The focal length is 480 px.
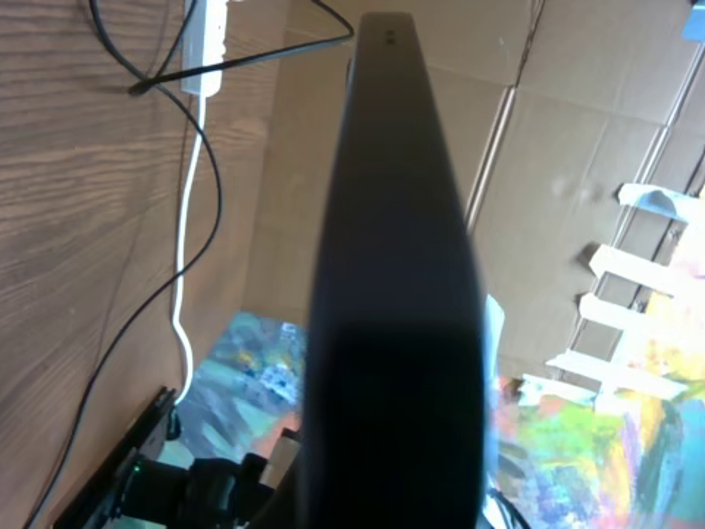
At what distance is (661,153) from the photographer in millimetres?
923

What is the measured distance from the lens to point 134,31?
0.401 m

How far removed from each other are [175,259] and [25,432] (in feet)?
0.912

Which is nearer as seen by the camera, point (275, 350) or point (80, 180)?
point (80, 180)

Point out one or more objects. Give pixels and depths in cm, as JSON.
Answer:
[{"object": "phone", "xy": [394, 296], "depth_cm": 5.1}]

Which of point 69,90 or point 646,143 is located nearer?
point 69,90

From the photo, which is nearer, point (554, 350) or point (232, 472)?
point (232, 472)

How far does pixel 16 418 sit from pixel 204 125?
388 mm

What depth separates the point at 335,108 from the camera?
3.084 feet

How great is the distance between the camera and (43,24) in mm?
299

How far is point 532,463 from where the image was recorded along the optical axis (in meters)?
1.192

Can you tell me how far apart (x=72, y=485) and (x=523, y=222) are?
87.1 cm

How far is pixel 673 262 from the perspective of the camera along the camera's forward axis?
99.2 cm

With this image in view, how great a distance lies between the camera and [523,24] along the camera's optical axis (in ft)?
2.848

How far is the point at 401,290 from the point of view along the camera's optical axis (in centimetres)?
5.1

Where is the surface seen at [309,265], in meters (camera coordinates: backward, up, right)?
(-1.052, -0.002, -0.094)

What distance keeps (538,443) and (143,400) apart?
95.1cm

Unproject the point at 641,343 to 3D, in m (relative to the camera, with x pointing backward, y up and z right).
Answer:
(-1.059, -0.177, 0.650)
